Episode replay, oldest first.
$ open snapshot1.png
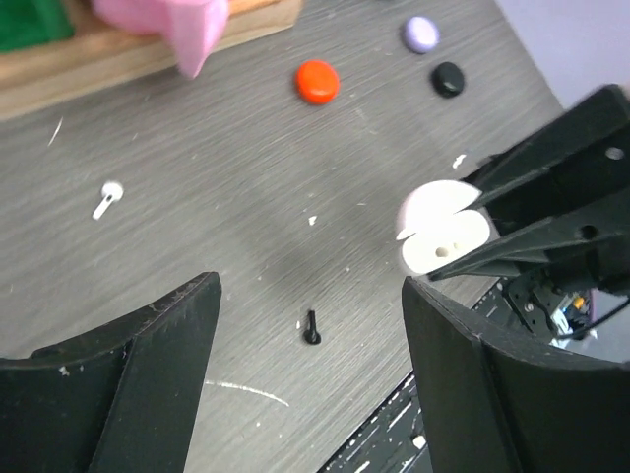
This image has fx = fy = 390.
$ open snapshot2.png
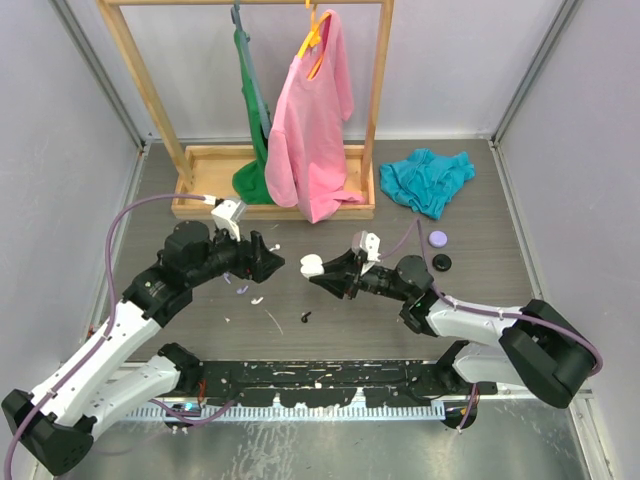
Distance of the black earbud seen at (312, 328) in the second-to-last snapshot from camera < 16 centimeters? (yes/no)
No.

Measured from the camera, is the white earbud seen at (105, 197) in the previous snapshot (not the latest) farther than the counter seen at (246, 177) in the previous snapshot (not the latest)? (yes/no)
No.

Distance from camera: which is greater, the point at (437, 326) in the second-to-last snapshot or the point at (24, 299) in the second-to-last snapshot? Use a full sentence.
Between the point at (24, 299) in the second-to-last snapshot and the point at (437, 326) in the second-to-last snapshot, the one that lies farther from the camera is the point at (24, 299) in the second-to-last snapshot.

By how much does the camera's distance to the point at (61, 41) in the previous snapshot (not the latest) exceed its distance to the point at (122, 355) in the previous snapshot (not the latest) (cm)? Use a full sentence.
The depth of the point at (61, 41) in the previous snapshot (not the latest) exceeds that of the point at (122, 355) in the previous snapshot (not the latest) by 21.7 centimeters.

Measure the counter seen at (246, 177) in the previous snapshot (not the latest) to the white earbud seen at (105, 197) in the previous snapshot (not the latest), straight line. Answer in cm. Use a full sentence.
The distance separating the counter seen at (246, 177) in the previous snapshot (not the latest) and the white earbud seen at (105, 197) in the previous snapshot (not the latest) is roughly 12.6 centimeters.

